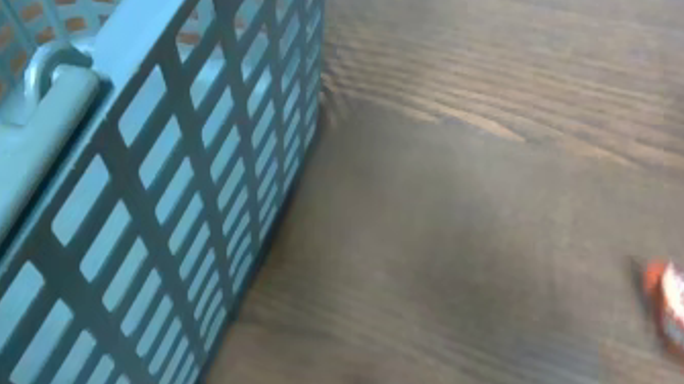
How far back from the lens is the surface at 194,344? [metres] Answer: It's about 0.33 metres away.
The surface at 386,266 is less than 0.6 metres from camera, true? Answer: Yes.
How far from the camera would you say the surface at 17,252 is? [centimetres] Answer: It's about 13 centimetres away.
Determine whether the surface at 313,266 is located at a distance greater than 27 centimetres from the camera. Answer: Yes.
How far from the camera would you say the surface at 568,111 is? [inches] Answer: I'd say 19 inches.
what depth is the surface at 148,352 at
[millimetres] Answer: About 260 millimetres.
